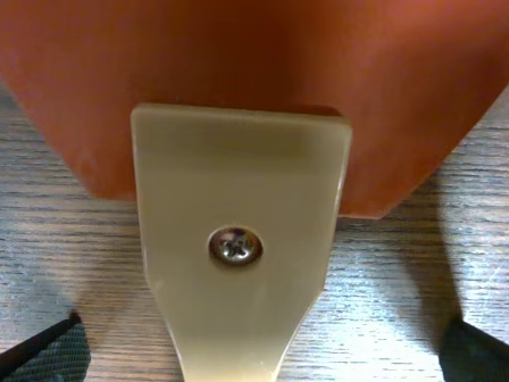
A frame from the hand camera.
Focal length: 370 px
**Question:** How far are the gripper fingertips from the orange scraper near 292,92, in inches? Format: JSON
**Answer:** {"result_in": 2.5}

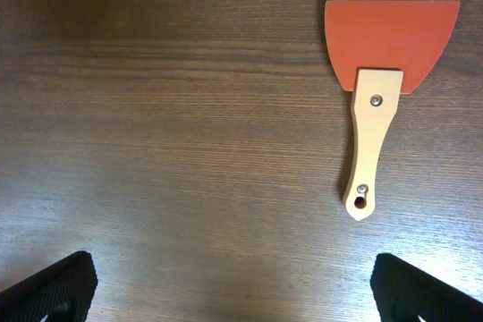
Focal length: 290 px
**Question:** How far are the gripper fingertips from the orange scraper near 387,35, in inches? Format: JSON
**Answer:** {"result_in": 9.1}

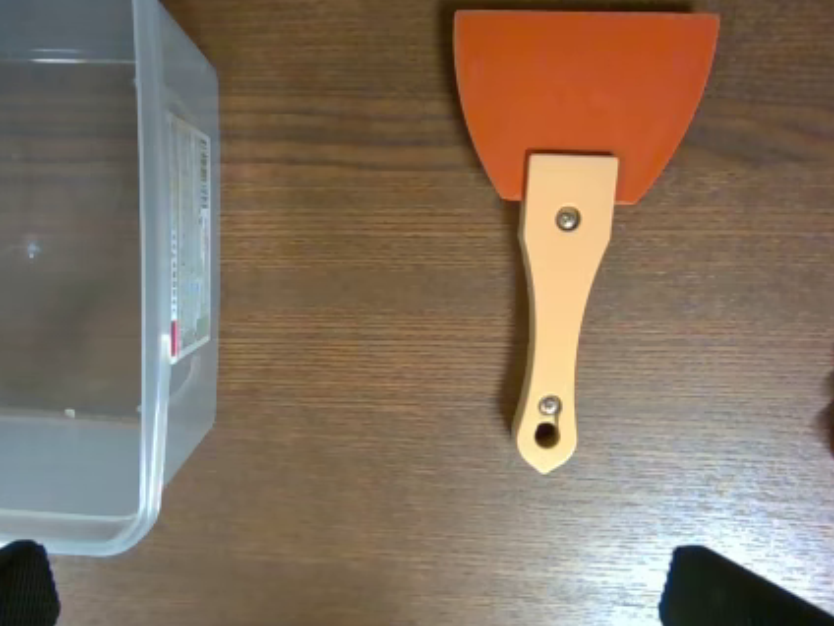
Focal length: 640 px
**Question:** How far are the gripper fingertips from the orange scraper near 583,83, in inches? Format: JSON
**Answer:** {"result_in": 8.7}

